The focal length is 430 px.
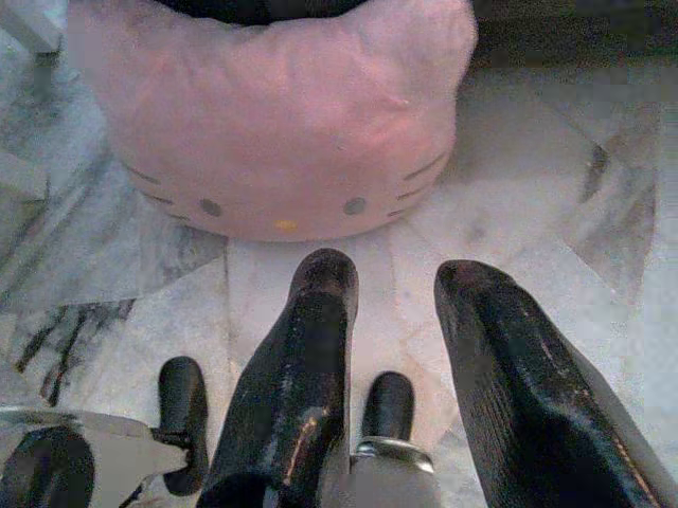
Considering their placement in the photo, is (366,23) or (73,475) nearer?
(73,475)

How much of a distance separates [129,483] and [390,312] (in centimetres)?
38.9

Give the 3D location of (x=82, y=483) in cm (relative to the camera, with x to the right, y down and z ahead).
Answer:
(-19.3, 17.6, 32.1)

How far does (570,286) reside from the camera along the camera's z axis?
64.8 cm

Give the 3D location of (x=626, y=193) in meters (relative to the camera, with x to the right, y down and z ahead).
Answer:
(0.452, -0.089, 0.672)

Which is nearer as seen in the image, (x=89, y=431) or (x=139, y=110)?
(x=89, y=431)

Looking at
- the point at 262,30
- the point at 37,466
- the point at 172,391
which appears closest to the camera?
the point at 37,466

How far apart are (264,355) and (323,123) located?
1.247 feet

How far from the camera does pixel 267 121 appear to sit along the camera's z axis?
1.381 ft

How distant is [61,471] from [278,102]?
0.34 metres

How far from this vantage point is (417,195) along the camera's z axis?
0.59m

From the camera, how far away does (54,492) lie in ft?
0.96

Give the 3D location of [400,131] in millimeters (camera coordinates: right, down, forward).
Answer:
(63, -120, 439)

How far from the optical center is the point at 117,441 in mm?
390

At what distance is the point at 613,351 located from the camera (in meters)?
0.63

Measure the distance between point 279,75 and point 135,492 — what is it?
0.44 metres

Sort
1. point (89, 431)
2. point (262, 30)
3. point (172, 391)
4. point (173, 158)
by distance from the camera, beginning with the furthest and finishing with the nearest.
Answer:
point (172, 391), point (173, 158), point (262, 30), point (89, 431)

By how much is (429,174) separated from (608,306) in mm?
352

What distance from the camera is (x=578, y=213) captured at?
668 millimetres

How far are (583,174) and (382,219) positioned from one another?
0.34 metres

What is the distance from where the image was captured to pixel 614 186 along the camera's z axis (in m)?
0.68

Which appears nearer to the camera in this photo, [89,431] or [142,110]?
[89,431]

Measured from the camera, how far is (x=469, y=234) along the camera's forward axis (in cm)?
66.7
